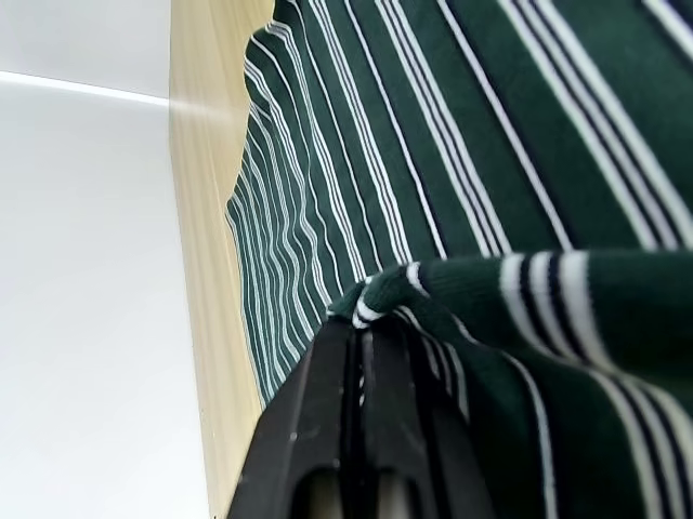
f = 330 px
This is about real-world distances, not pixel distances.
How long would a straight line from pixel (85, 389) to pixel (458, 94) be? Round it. 27 in
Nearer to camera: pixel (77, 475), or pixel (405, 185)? pixel (405, 185)
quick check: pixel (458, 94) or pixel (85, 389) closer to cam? pixel (458, 94)
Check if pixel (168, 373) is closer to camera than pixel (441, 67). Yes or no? no
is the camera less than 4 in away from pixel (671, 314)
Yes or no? yes
